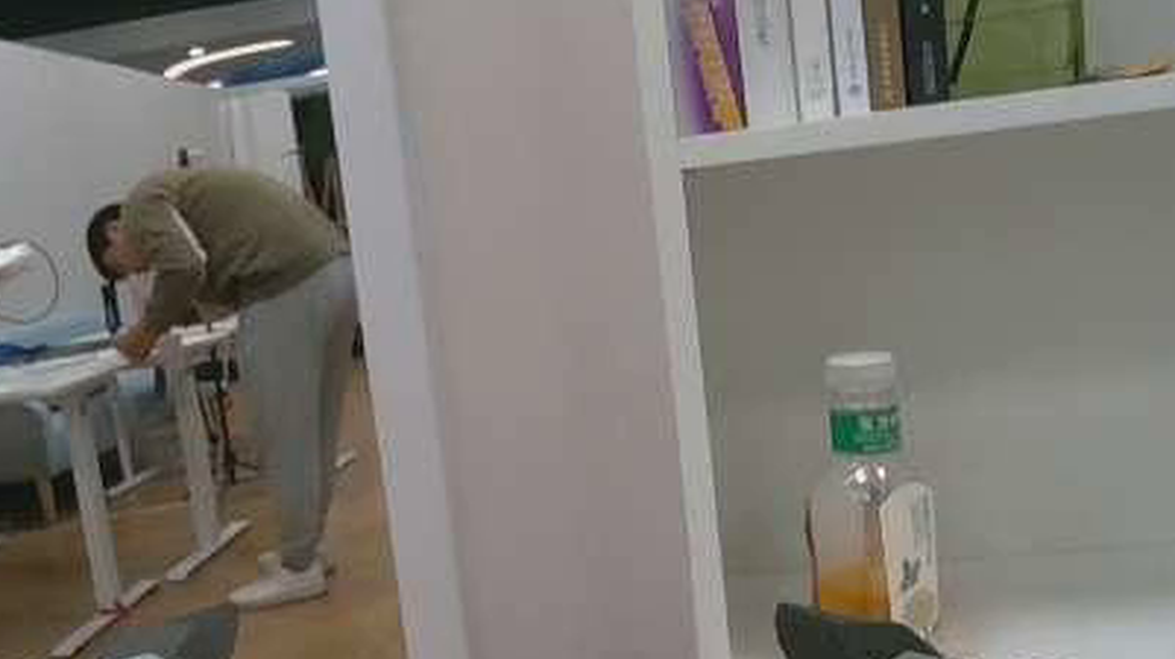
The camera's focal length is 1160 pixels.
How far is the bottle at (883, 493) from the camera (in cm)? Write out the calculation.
Physical size ≈ 6.6 cm
Edge pixels: (813, 493), (930, 493)
Apparent size = 930 - 813 = 117 px
Depth = focal length * physical size / apparent size = 1160 * 6.6 / 117 = 65.4 cm
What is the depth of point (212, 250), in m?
2.922
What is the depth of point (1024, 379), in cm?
87.1
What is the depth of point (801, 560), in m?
0.918
